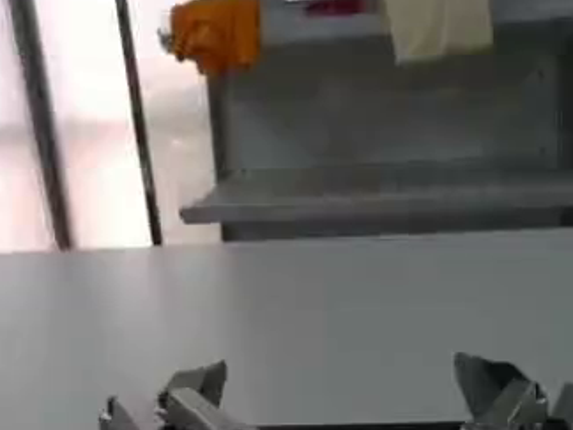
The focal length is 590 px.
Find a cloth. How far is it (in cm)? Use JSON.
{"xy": [439, 16], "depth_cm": 110.9}
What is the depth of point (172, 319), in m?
0.49
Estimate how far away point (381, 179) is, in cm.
138.2
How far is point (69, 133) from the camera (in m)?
1.91
